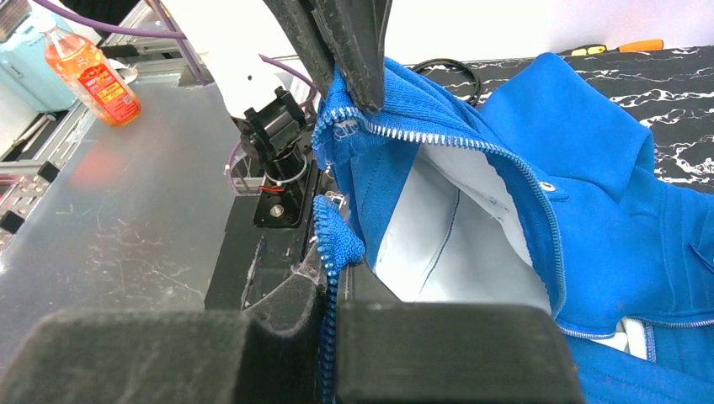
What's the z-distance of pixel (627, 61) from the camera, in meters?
0.604

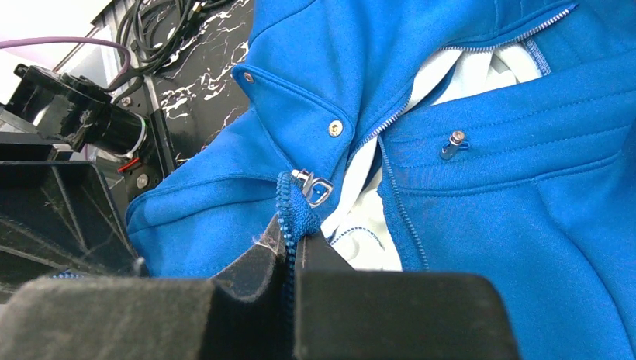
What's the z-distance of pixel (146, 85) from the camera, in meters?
0.516

